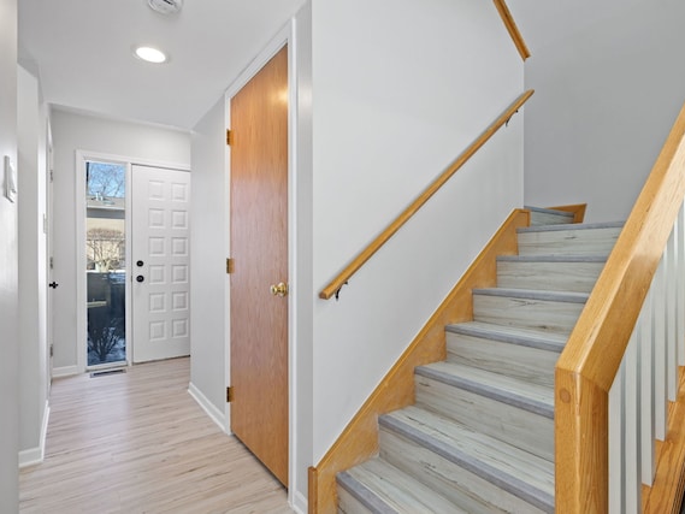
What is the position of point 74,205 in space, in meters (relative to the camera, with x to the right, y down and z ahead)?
(-2.64, -0.51, 3.96)

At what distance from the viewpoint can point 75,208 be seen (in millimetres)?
3957

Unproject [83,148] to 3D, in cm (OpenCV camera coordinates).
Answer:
(-257, -108, 400)

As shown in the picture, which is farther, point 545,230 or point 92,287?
point 92,287

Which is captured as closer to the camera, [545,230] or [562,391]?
[562,391]

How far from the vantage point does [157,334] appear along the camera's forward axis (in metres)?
4.35

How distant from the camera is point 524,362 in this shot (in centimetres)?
184

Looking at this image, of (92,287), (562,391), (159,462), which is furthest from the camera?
(92,287)

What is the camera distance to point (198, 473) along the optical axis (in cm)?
214

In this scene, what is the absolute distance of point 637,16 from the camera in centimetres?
321

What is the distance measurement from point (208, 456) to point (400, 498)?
1263mm

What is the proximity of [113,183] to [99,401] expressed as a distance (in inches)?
88.4

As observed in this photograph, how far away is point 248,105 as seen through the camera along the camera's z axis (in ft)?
7.99

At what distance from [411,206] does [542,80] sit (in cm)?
287

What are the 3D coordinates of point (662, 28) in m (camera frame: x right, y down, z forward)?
(2.45, -1.75, 3.09)

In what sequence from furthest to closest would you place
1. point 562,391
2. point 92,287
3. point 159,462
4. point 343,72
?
point 92,287 → point 159,462 → point 343,72 → point 562,391

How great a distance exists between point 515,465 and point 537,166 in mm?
3250

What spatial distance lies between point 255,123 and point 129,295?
2828mm

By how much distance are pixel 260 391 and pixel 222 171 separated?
4.90ft

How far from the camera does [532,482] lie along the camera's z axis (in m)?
1.35

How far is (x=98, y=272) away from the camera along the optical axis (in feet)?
13.8

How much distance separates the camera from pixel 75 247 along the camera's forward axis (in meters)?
3.96
